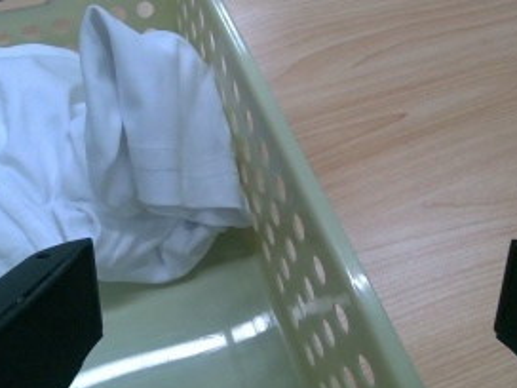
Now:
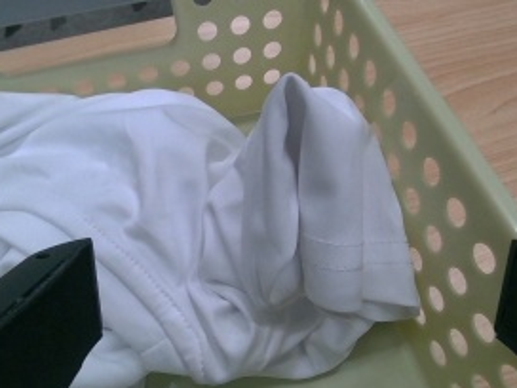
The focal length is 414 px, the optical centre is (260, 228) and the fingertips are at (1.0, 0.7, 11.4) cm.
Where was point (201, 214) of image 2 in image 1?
[63, 143]
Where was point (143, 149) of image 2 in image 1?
[10, 89]
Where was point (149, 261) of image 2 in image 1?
[16, 183]
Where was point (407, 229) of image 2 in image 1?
[237, 147]
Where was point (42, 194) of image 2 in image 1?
out of view
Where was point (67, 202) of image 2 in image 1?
out of view
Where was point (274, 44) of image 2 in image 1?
[146, 4]
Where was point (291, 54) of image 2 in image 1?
[163, 13]
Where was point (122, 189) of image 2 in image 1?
out of view
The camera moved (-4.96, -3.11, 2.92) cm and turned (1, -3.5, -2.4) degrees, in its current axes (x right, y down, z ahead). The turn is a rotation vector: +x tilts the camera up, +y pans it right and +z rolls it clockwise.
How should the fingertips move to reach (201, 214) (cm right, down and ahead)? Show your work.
Same point in image 1: (63, 143)
Lens distortion: small
Corrected for the turn = (63, 143) rotated by (-1, 3.5, 2.4) degrees = (97, 145)
Disparity in x = 97 - 201 = -104 px
Pixels from centre = 97 - 260 = -163 px
Depth = (focal length * move right - pixels from centre * move ahead) / disparity = (414 * (-4.96) - (-163) * 2.92) / (-104) = (-2053.44 - (-475.96)) / (-104) = -1577.48 / (-104) = 15.2 cm
Right of the camera = (x - centre x) * depth / focal length = (201 - 260) * 15.2 / 414 = -2.2 cm
Down from the camera = (y - centre y) * depth / focal length = (214 - 228) * 15.2 / 414 = -0.5 cm
Offset = (right, down, depth) - fingertips = (-2.2, -0.5, 15.2) - (1.0, 0.7, 11.4) = (-3.2, -1.2, 3.8) cm
If I closed now, would that point be between the fingertips? no
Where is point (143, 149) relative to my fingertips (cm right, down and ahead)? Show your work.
Same point in image 1: (10, 89)
Lens distortion: small
Corrected for the turn = (10, 89) rotated by (-1, 3.5, 2.4) degrees = (50, 92)
Disparity in x = 50 - 143 = -93 px
Pixels from centre = 50 - 260 = -210 px
Depth = (focal length * move right - pixels from centre * move ahead) / disparity = (414 * (-4.96) - (-210) * 2.92) / (-93) = (-2053.44 - (-613.2)) / (-93) = -1440.24 / (-93) = 15.5 cm
Right of the camera = (x - centre x) * depth / focal length = (143 - 260) * 15.5 / 414 = -4.4 cm
Down from the camera = (y - centre y) * depth / focal length = (149 - 228) * 15.5 / 414 = -3.0 cm
Offset = (right, down, depth) - fingertips = (-4.4, -3.0, 15.5) - (1.0, 0.7, 11.4) = (-5.4, -3.7, 4.1) cm
If I closed now, would that point be between the fingertips? no
